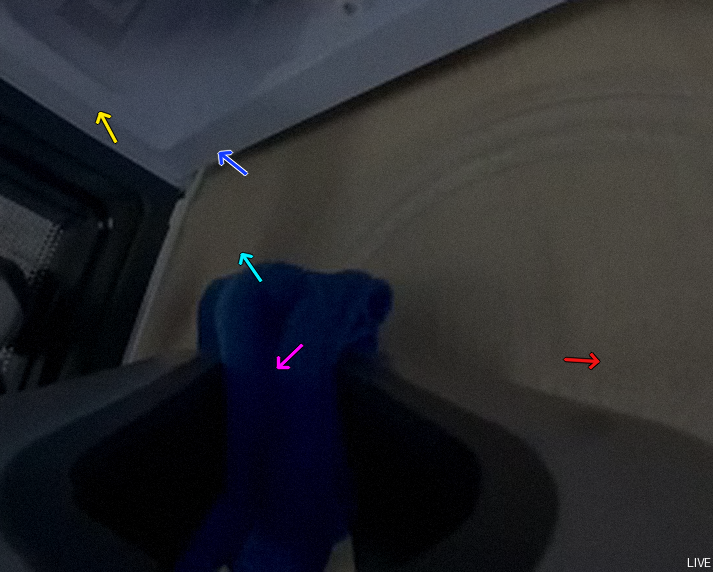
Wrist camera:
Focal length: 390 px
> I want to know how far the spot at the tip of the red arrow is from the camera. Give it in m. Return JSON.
{"answer_m": 0.114}
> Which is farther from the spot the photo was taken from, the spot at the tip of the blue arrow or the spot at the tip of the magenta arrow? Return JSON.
{"answer": "spot at the tip of the blue arrow"}
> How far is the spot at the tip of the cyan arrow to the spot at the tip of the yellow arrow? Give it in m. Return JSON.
{"answer_m": 0.135}
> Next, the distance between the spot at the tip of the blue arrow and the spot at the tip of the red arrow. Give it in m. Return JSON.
{"answer_m": 0.232}
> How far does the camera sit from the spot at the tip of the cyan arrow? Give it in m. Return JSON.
{"answer_m": 0.225}
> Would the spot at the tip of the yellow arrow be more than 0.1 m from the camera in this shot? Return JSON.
{"answer": true}
